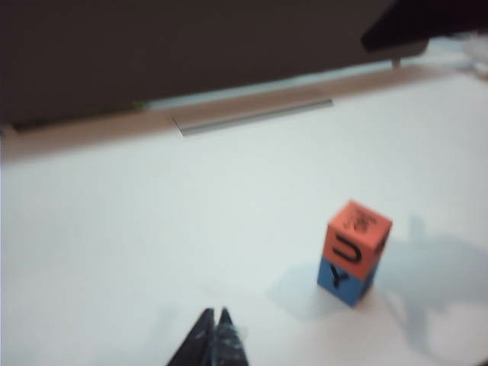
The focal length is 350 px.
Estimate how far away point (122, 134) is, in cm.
69.2
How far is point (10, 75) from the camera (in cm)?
61.3
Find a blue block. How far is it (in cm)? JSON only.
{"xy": [346, 286], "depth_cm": 38.6}
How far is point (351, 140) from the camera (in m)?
0.691
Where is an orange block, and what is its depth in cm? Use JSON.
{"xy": [358, 232], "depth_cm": 35.0}
